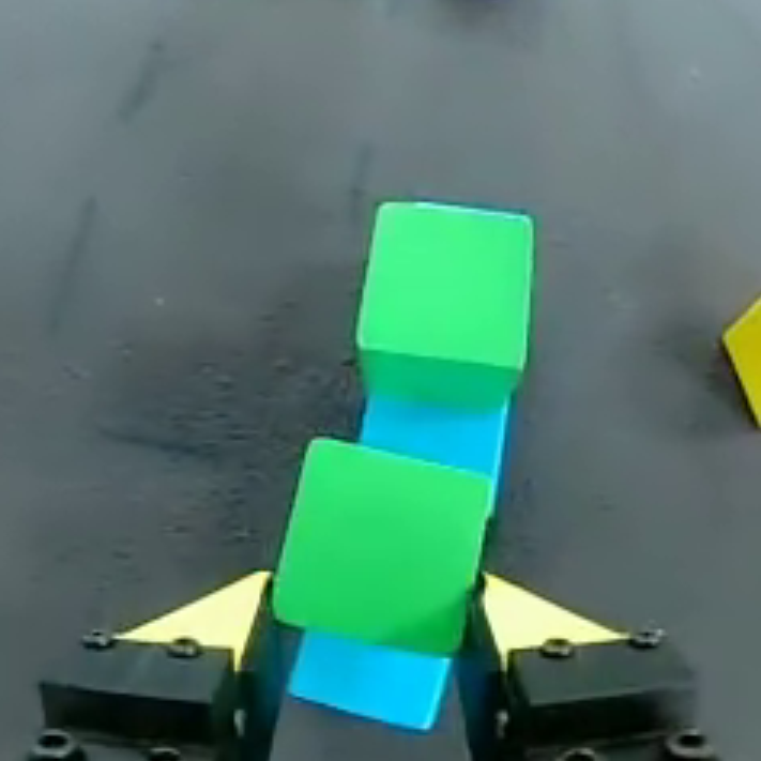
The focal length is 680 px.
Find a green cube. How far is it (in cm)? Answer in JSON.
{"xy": [383, 528], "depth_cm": 10.5}
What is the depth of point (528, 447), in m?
0.170
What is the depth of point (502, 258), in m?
0.125
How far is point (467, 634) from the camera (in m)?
0.095
